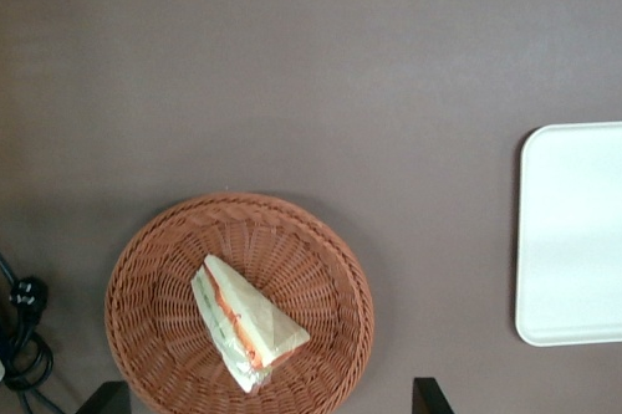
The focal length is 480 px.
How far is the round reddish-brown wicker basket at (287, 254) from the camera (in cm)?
52.3
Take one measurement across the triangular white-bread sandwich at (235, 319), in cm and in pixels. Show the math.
Real size ≈ 7.4 cm
Edges: (214, 341), (262, 293)
Size in pixels = √((262 - 214)² + (341 - 293)²) = 68 px
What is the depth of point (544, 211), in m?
0.561
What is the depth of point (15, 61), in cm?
51.7
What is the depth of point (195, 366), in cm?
58.3
